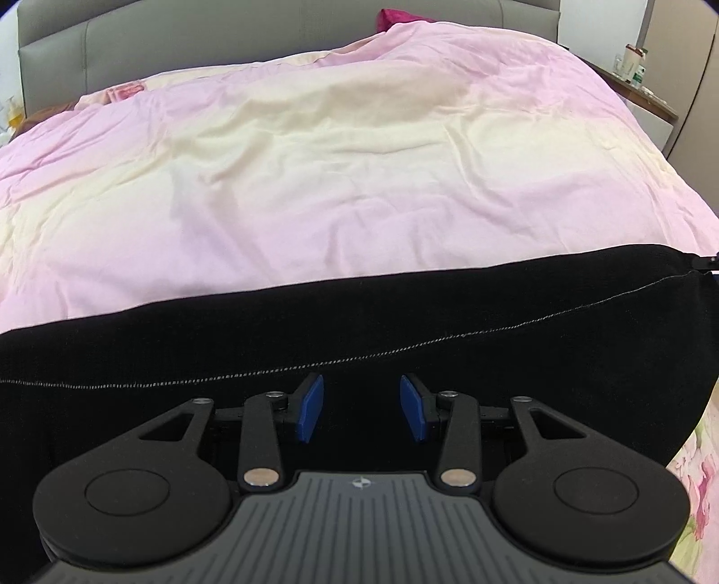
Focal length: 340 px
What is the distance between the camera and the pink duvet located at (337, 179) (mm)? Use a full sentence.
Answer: The distance between the lens and the pink duvet located at (337, 179) is 322 mm.
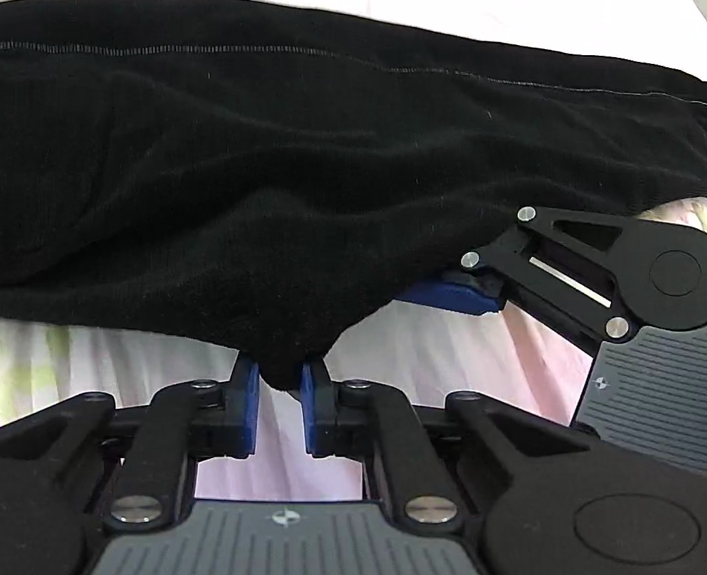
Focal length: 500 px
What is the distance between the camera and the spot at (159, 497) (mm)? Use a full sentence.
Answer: The distance between the lens and the spot at (159, 497) is 62 mm.
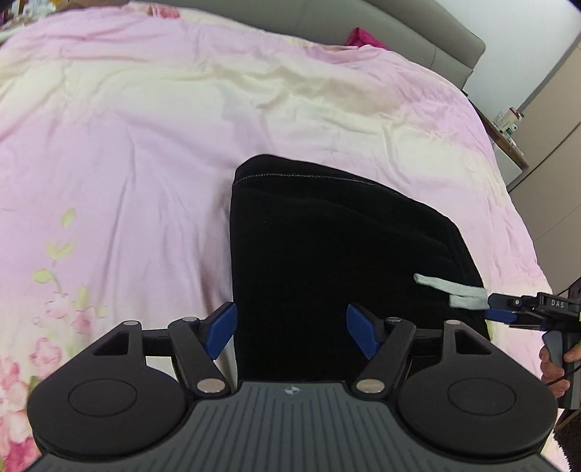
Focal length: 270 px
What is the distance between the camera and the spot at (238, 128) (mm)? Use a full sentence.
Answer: The distance between the lens and the spot at (238, 128) is 343 mm.
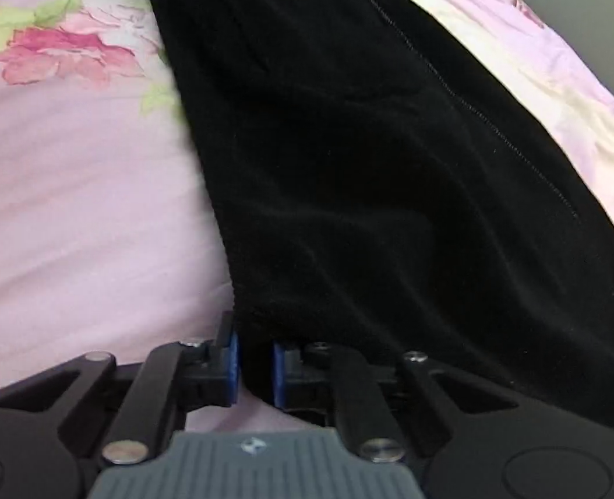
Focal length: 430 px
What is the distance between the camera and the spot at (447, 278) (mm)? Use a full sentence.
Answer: The distance between the lens and the spot at (447, 278) is 178 mm.
